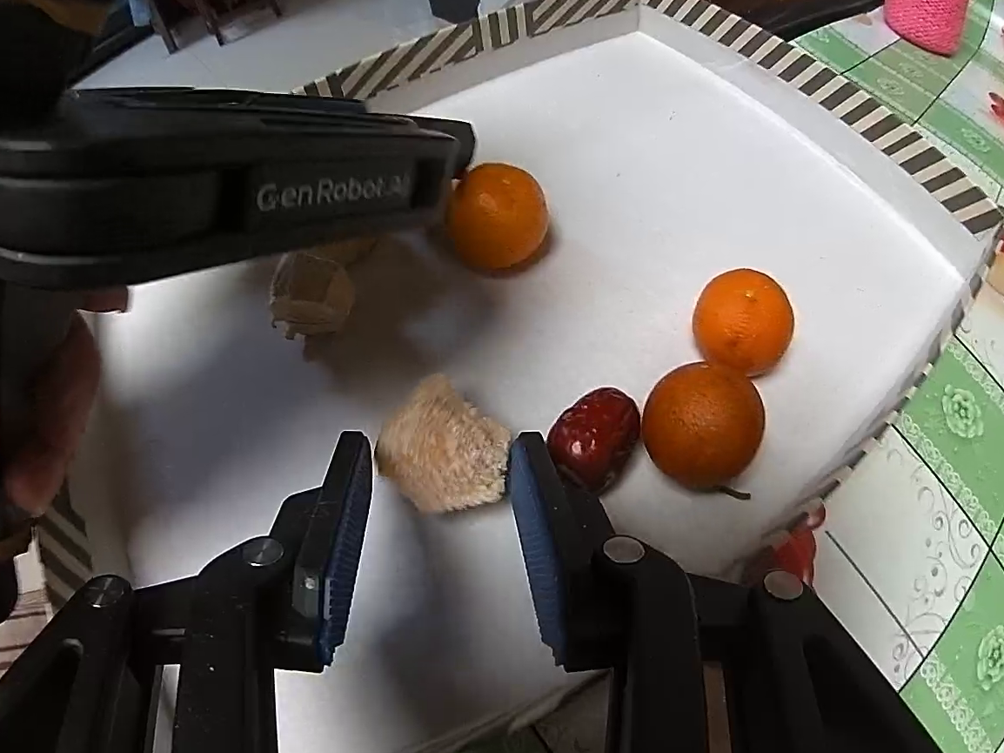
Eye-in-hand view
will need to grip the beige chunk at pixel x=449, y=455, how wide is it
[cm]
3.3 cm
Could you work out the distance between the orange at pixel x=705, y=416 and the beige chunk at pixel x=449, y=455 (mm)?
60 mm
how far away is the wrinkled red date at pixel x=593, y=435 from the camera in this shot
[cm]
12.4 cm
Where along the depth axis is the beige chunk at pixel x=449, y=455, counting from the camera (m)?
0.118 m
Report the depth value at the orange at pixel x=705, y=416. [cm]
11.0 cm
